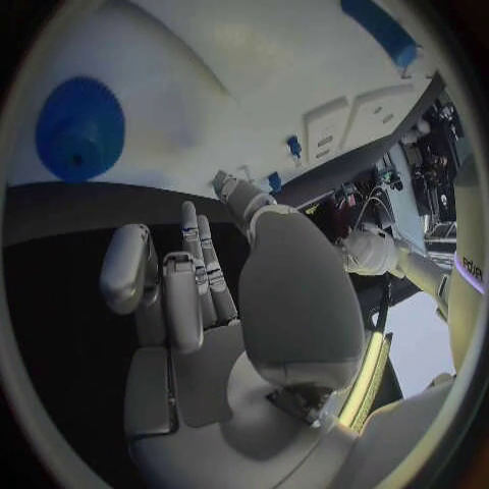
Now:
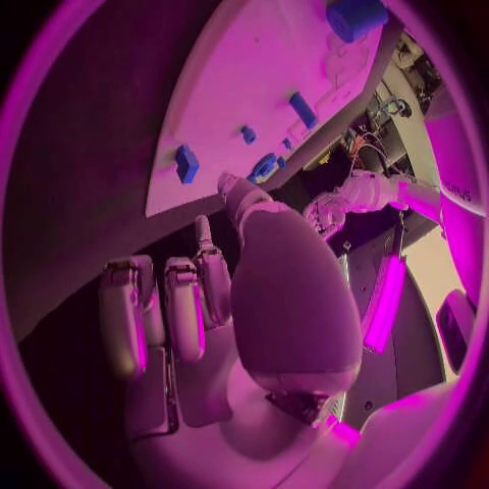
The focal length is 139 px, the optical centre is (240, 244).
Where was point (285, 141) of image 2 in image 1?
[294, 140]
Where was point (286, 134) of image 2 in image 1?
[299, 127]
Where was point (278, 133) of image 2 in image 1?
[289, 107]
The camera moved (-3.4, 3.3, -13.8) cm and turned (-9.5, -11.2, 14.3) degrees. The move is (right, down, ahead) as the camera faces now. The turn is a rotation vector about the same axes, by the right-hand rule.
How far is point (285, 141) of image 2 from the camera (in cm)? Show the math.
Match in image 1: (294, 140)
Lens distortion: too large to triangulate
Depth by eye ≈ 25.1 cm
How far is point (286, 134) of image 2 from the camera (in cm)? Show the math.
Match in image 1: (299, 127)
Lens distortion: too large to triangulate
Depth by eye ≈ 23.4 cm
